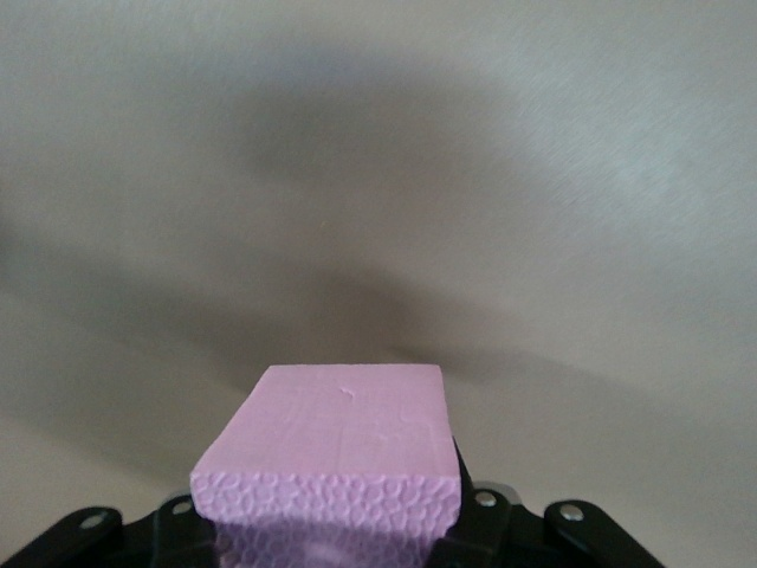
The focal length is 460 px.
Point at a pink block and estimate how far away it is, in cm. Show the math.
Pixel: (332, 470)
Endpoints: (195, 466), (458, 466)
Size in the image = 458 - 195 = 263 px
True size ≈ 6.0 cm
Depth = focal length · true size / size in the image = 460 · 6.0 / 263 = 10.5 cm
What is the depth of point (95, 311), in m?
0.24
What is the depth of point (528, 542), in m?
0.10
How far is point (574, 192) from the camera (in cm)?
18.2
